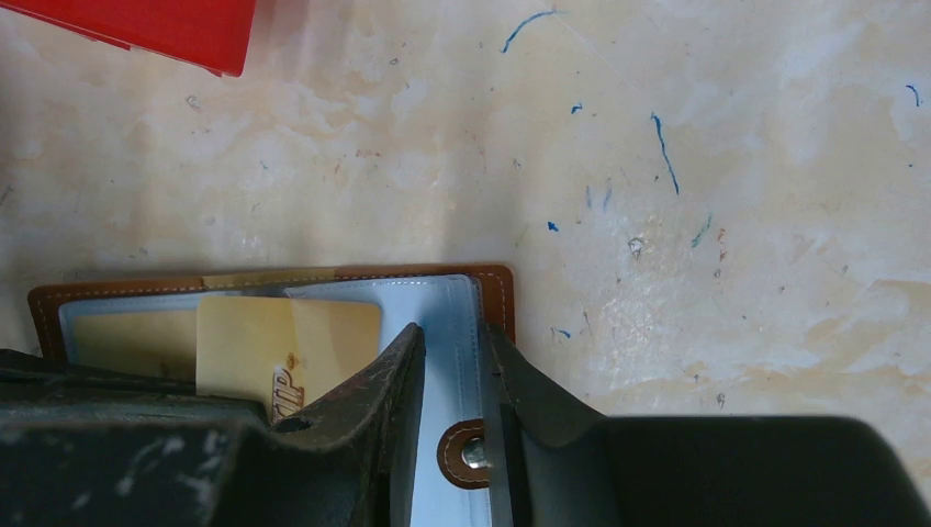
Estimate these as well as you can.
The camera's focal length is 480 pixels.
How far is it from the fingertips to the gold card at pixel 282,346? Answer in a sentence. The gap between the jaw tips and the gold card at pixel 282,346 is about 0.054 meters.
